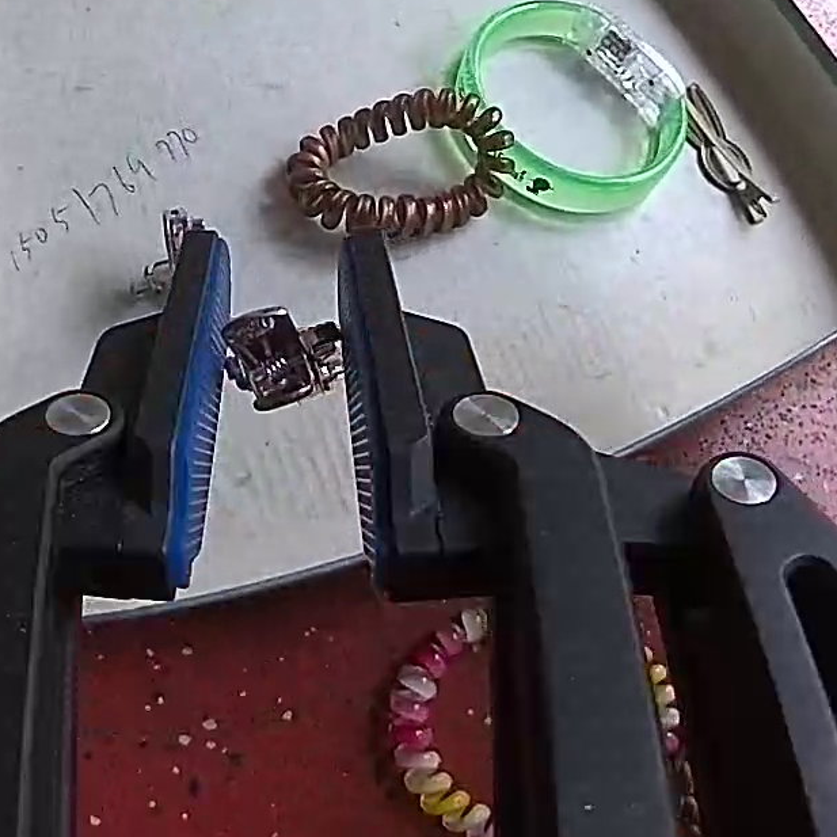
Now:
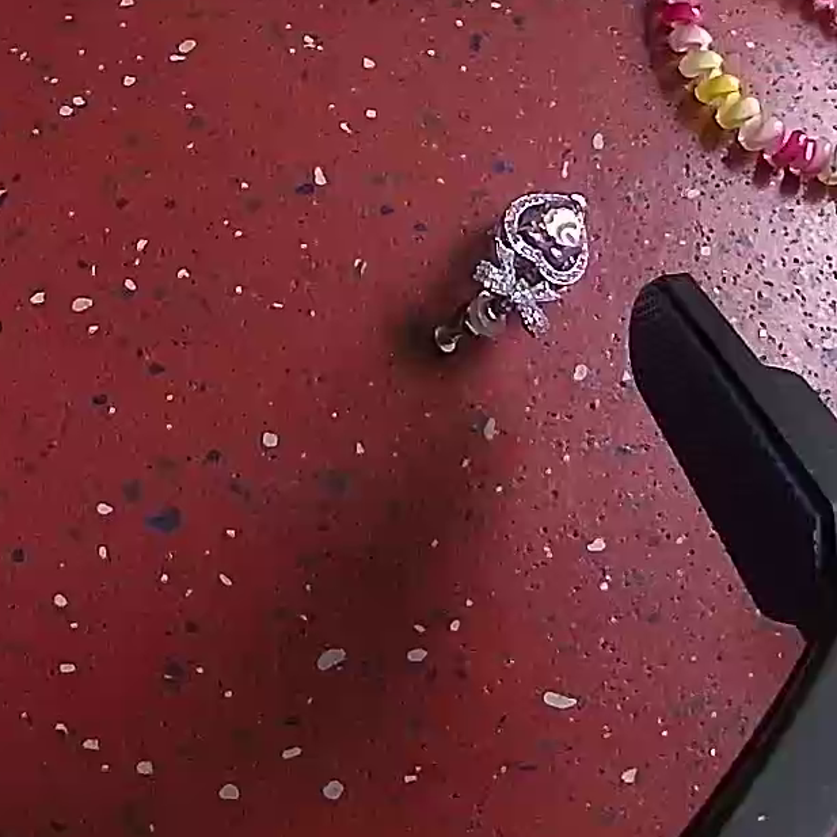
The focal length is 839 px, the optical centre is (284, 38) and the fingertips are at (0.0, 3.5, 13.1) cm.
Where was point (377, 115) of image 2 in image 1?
out of view
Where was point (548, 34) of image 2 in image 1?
[267, 767]
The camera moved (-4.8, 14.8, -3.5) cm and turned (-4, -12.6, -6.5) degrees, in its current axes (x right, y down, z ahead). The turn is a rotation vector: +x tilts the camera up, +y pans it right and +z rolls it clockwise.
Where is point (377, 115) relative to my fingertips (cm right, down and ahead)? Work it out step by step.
In image 1: out of view, so can't triangulate
Depth ~ 16.2 cm
Right of the camera = (x - centre x) * depth / focal length = (377 - 284) * 16.2 / 839 = 1.8 cm
Down from the camera = (y - centre y) * depth / focal length = (115 - 38) * 16.2 / 839 = 1.5 cm
From the fingertips = (right, down, depth) - fingertips = (1.8, 1.5, 16.2) - (0.0, 3.5, 13.1) = (1.8, -2.0, 3.1) cm
If I closed now, would that point be between the fingertips? no
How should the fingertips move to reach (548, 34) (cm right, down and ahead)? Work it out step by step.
In image 1: (267, 767)
Lens distortion: too large to triangulate
Depth ~ 17.3 cm
Right of the camera ~ 5.6 cm
Down from the camera ~ -0.1 cm
From the fingertips = (right, down, depth) - fingertips = (5.6, -0.1, 17.3) - (0.0, 3.5, 13.1) = (5.6, -3.6, 4.2) cm
If I closed now, would that point be between the fingertips? no
